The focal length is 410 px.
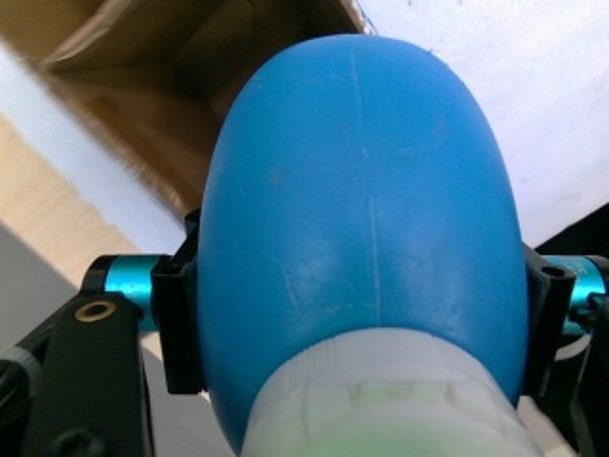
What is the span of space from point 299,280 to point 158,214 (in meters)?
0.301

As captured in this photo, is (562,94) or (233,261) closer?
(233,261)

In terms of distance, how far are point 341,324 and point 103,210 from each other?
1.078 feet

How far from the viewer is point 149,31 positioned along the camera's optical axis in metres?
0.185

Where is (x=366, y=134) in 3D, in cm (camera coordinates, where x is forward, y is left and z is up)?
(7.5, -1.1, 1.7)

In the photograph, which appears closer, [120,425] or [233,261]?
[120,425]

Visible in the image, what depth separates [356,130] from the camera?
75 millimetres

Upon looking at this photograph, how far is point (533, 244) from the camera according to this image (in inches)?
13.52

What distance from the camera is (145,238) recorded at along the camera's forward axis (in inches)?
13.90

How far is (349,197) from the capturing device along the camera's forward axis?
0.234 feet

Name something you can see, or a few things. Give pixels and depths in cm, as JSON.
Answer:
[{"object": "box", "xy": [179, 65], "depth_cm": 28.9}, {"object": "blue bottle", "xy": [358, 200], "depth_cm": 7.1}]

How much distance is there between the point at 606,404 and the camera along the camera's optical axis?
68 millimetres

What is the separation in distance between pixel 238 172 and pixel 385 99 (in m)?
0.031

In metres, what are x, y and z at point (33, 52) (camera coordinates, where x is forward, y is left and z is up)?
(0.141, 0.093, 0.060)

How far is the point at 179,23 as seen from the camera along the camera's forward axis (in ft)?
0.736

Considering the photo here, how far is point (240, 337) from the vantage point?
70 millimetres

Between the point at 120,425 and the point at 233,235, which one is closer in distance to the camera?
the point at 120,425

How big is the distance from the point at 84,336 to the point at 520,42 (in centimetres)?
32.1
